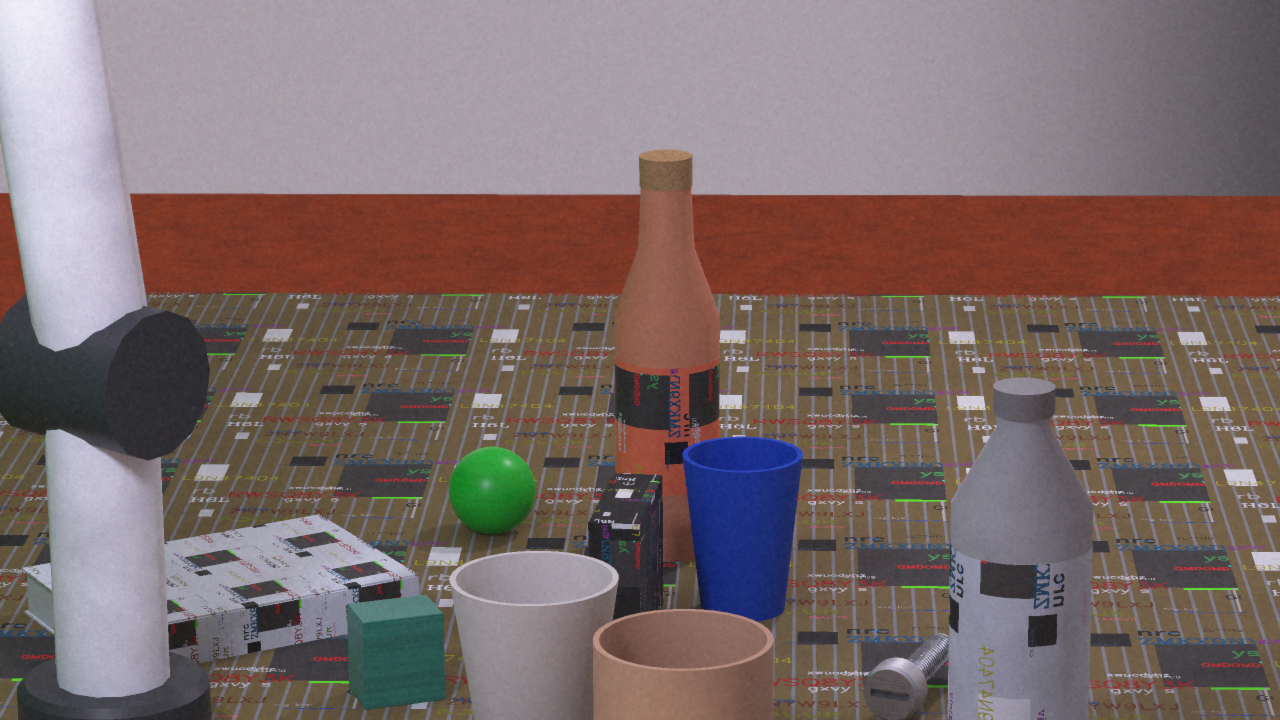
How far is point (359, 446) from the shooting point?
2480 mm

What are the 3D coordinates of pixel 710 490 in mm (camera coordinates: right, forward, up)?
(38, 2137, -70)

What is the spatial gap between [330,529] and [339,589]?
0.10 metres

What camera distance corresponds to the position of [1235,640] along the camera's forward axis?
2.13m

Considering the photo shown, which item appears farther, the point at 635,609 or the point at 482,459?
the point at 482,459

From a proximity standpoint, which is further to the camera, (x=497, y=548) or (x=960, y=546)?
(x=497, y=548)

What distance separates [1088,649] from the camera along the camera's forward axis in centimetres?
192.6

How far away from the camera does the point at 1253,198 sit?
21.374ft

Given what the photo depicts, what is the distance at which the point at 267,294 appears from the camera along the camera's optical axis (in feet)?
9.31

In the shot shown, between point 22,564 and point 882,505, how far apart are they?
0.51 meters

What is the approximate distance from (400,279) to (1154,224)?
1.23 metres

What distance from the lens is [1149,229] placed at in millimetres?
6319

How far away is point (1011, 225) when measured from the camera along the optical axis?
635.1 centimetres

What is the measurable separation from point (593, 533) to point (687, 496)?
0.287 ft

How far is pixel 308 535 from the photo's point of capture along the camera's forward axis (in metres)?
2.23

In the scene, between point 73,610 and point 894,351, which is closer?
point 73,610

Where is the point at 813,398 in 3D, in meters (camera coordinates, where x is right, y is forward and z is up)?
(0.113, 2.574, -0.025)
